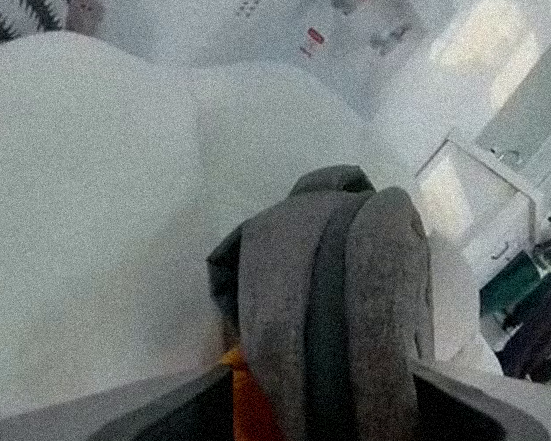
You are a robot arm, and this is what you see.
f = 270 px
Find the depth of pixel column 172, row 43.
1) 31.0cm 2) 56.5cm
2
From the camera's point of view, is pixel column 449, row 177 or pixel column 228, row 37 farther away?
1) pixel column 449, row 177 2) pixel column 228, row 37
1
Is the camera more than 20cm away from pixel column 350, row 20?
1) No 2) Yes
2
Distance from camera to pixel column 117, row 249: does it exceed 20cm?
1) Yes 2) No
2
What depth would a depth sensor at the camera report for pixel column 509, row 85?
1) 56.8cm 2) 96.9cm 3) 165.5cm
2
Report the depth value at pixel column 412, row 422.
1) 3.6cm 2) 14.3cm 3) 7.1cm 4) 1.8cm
3
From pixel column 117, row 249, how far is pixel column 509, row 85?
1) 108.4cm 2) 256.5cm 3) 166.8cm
3
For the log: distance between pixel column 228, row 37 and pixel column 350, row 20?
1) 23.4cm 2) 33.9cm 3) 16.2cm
2
